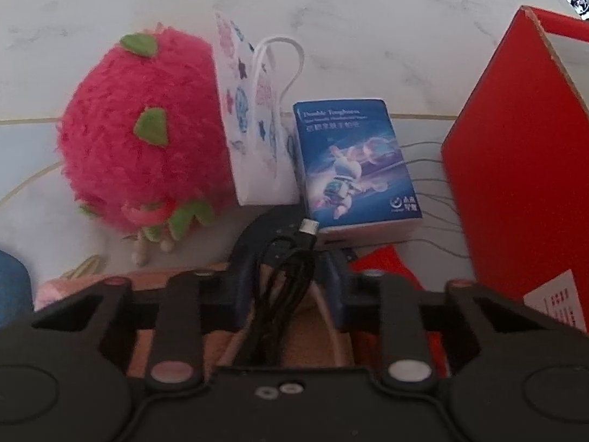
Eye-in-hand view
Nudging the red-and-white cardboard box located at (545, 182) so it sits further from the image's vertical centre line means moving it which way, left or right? Right.
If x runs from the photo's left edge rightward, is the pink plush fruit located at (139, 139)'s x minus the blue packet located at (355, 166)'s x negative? Yes.
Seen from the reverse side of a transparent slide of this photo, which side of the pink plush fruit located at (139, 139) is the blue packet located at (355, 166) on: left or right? Left.
